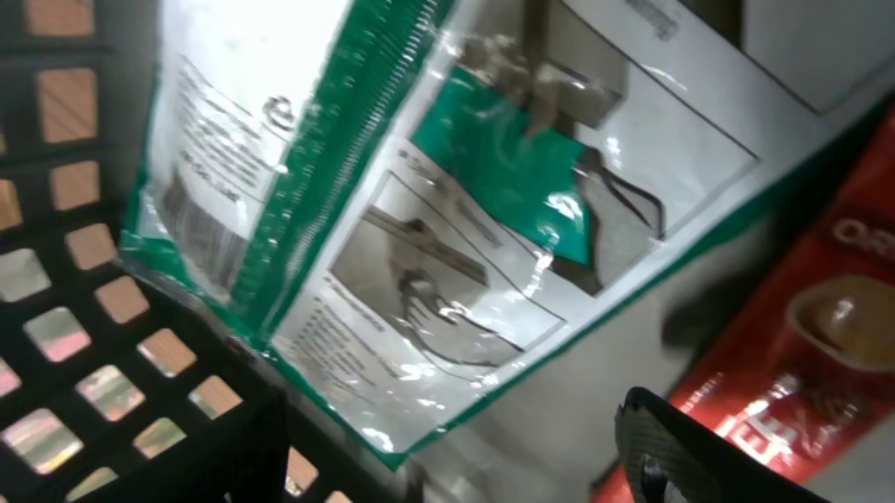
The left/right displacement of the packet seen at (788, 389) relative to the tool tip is 0.064 meters right.
